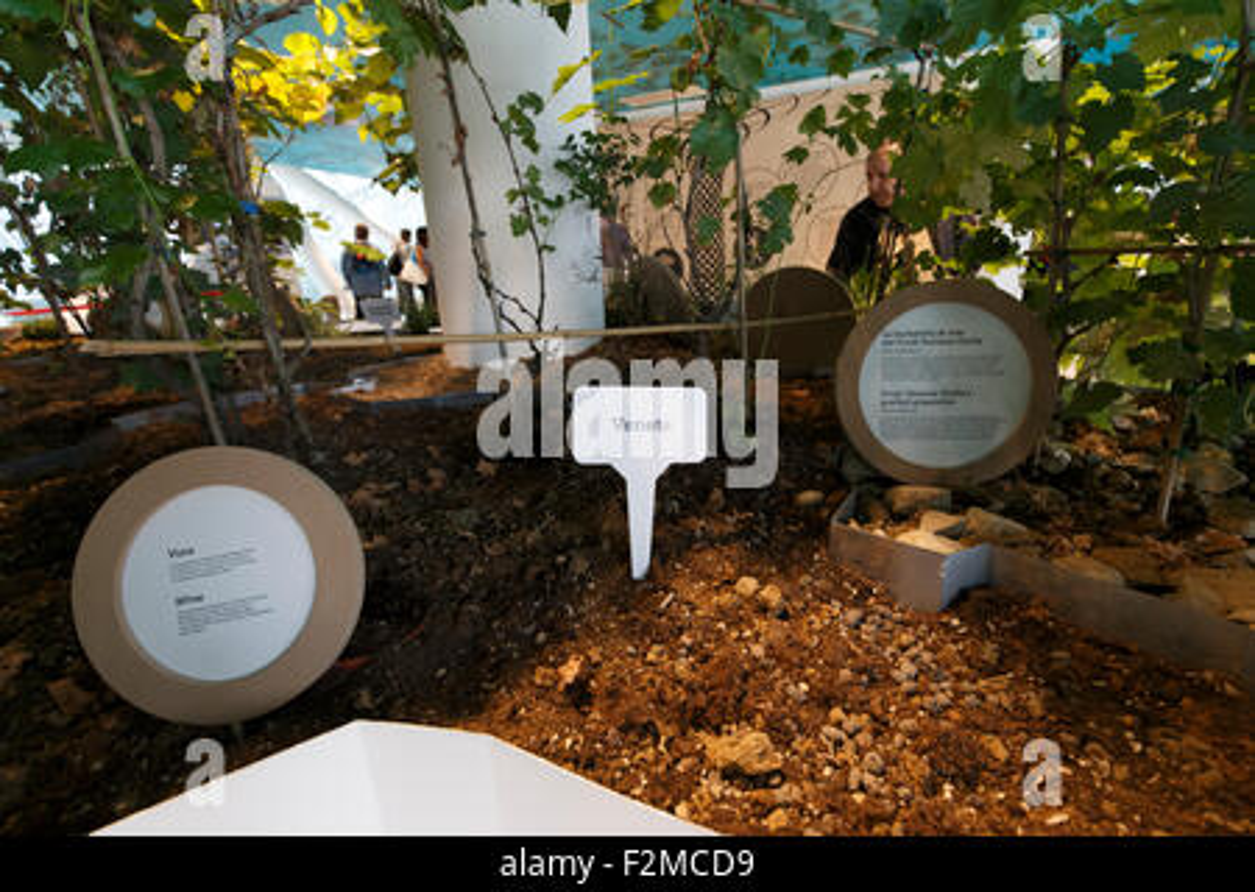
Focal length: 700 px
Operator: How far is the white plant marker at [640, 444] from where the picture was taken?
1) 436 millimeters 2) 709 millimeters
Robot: 2) 709 millimeters
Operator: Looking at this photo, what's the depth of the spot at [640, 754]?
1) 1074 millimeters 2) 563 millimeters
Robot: 2) 563 millimeters
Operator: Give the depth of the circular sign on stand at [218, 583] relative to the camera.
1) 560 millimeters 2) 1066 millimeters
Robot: 1) 560 millimeters
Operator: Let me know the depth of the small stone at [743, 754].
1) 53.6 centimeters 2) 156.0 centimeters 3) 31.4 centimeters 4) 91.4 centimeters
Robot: 1) 53.6 centimeters
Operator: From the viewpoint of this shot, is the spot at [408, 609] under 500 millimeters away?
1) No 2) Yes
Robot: 1) No
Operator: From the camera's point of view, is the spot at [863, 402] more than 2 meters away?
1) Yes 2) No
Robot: 2) No
